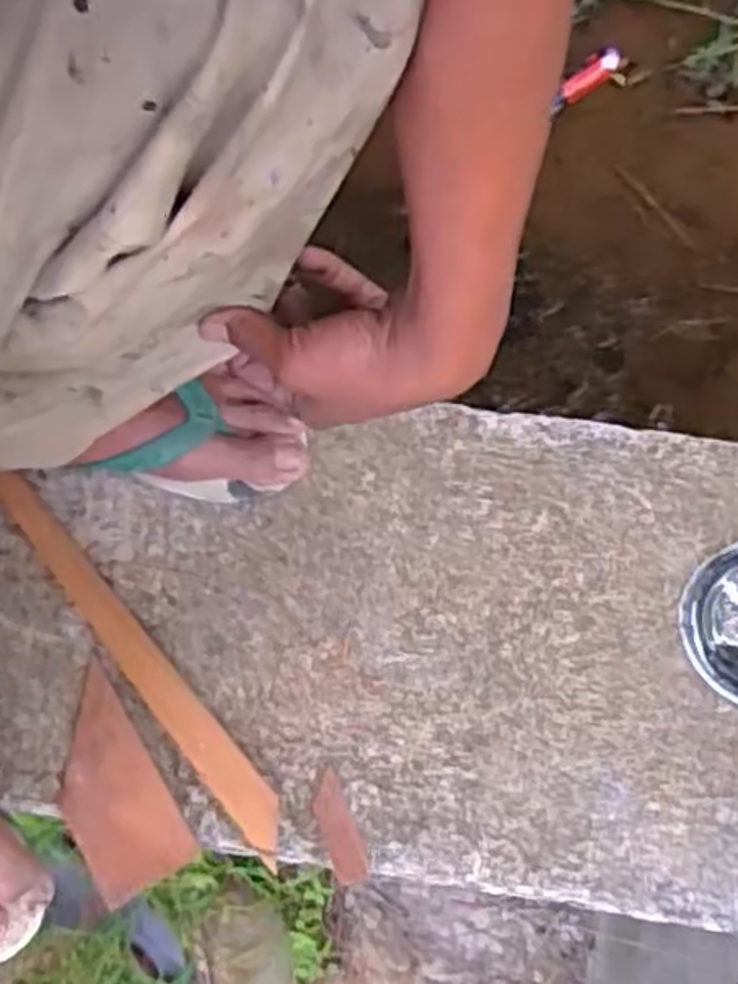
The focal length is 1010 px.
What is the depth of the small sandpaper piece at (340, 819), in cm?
59.7
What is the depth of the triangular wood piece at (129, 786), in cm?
60.4
